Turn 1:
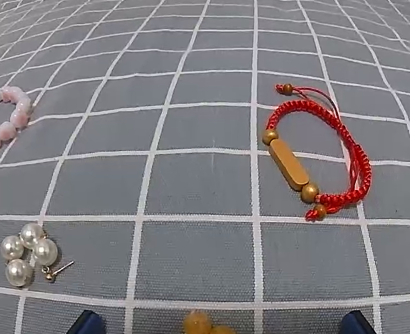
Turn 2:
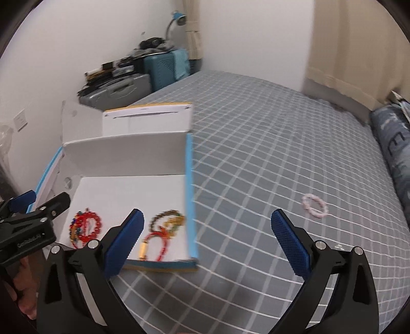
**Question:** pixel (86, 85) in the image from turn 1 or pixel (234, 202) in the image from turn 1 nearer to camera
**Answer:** Pixel (234, 202) in the image from turn 1

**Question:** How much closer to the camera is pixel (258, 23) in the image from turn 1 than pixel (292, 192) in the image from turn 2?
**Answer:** 8.9 centimeters

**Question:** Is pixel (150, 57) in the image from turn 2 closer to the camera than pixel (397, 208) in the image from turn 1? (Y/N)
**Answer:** N

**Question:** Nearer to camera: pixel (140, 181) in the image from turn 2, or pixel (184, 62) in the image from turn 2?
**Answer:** Pixel (140, 181) in the image from turn 2

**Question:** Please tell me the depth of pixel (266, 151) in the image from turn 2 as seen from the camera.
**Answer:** About 47.9 centimeters

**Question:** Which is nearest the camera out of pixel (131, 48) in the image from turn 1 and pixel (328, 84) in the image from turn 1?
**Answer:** Pixel (328, 84) in the image from turn 1

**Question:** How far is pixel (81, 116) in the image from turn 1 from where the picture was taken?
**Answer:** About 18.2 centimeters

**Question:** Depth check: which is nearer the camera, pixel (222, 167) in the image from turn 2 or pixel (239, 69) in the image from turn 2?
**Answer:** Pixel (222, 167) in the image from turn 2

